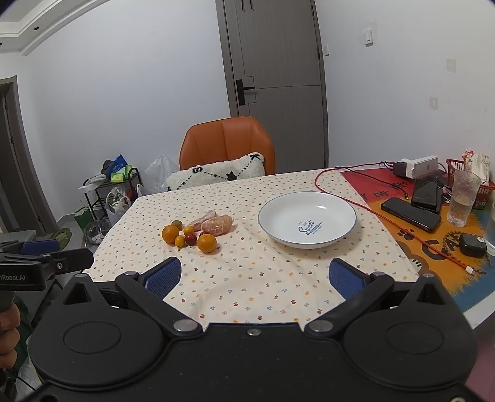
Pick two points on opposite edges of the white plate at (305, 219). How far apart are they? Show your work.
Real size: about 20.3 cm
Edge pixels: (258, 220), (356, 220)
Size in the image = 356 - 258 = 98 px
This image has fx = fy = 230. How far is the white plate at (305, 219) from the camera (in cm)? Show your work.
Depth = focal length * real size / size in the image = 230 * 20.3 / 98 = 47.6 cm
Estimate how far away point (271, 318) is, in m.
0.31
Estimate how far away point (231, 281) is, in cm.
37.2
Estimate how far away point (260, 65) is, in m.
1.75
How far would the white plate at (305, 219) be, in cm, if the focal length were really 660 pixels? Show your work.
Depth = focal length * real size / size in the image = 660 * 20.3 / 98 = 136.7 cm
